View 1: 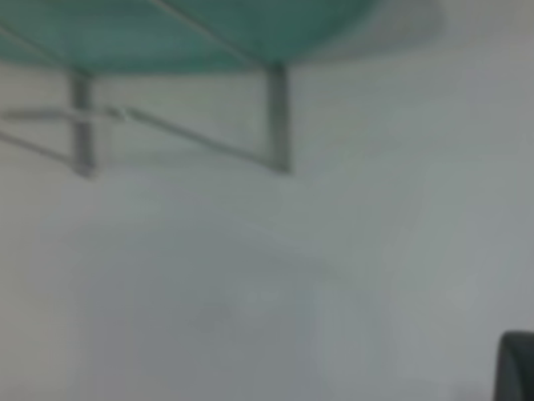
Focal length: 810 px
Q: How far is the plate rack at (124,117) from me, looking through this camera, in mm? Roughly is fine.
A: 335 mm.
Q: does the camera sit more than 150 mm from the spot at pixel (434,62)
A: Yes.
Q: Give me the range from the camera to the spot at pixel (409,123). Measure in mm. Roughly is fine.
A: 302 mm.
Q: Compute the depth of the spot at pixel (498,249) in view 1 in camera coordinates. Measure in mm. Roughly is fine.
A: 289 mm.
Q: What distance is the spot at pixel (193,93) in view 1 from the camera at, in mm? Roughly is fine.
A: 327 mm.
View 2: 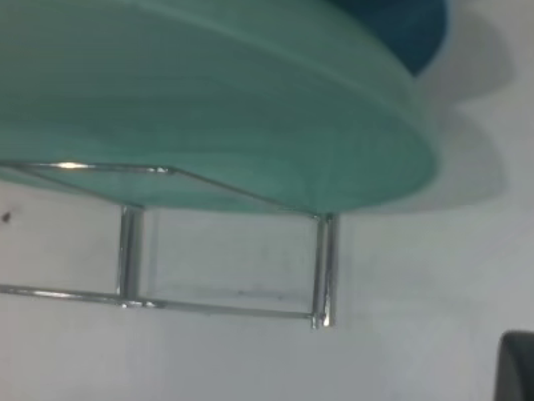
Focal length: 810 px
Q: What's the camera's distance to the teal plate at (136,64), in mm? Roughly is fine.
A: 161 mm.
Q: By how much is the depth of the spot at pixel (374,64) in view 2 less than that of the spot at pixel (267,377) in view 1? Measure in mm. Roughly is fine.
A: 139 mm.
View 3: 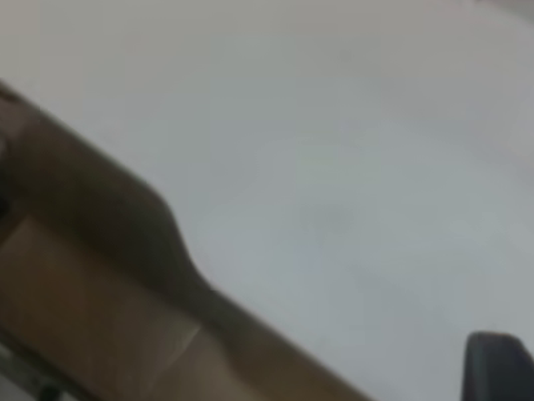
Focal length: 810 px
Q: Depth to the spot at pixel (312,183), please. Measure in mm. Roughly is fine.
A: 441 mm.
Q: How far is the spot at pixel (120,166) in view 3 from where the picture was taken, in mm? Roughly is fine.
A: 443 mm.
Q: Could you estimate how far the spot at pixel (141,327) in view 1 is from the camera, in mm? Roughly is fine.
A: 325 mm.
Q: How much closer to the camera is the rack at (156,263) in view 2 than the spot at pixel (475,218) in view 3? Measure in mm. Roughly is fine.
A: 107 mm.
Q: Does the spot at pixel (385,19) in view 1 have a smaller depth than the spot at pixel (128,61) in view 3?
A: Yes.
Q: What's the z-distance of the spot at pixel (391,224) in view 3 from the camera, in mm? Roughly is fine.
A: 436 mm.
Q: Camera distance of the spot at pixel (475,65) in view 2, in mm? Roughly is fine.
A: 295 mm.
